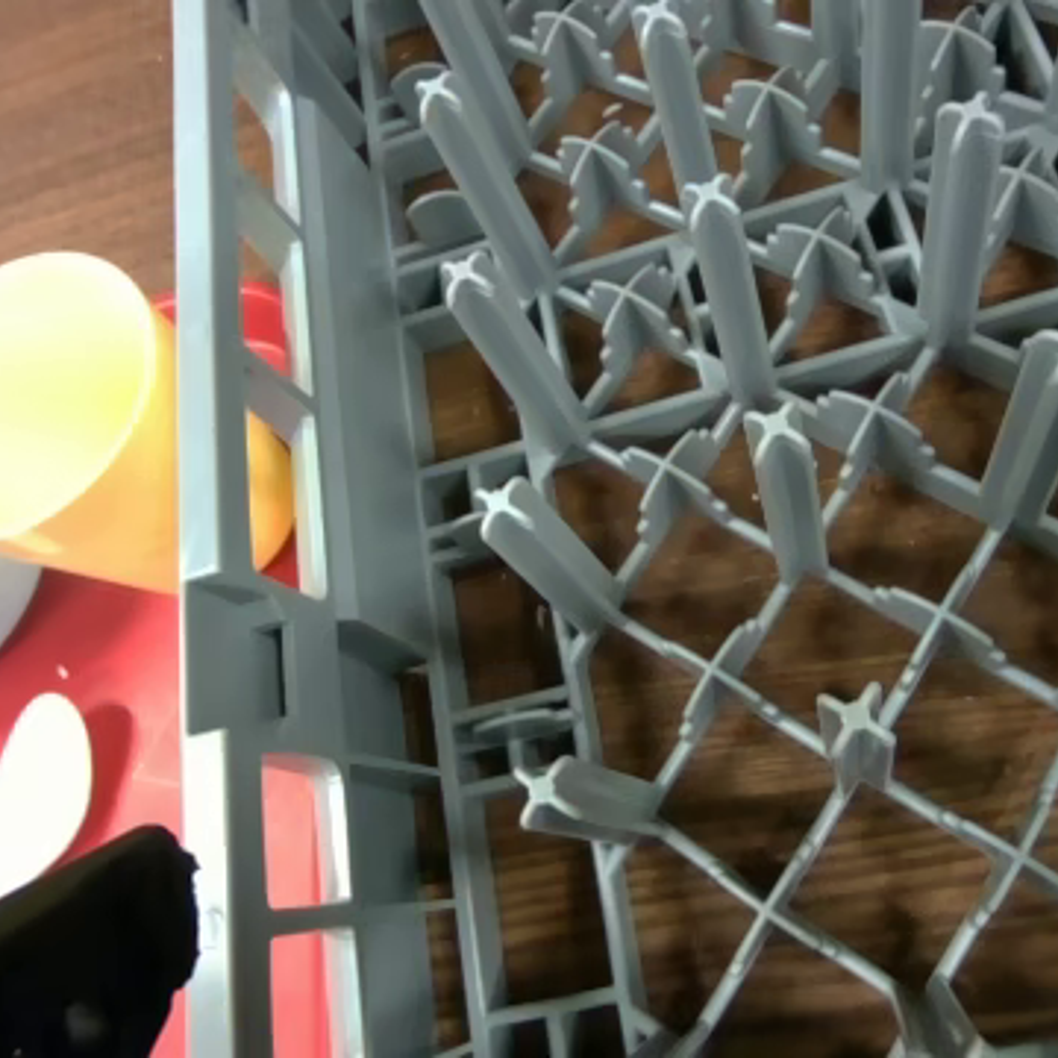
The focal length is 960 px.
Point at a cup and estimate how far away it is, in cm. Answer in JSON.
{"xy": [33, 445], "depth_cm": 25.8}
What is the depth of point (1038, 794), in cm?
22.1
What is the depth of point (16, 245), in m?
0.371
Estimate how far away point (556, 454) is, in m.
0.266
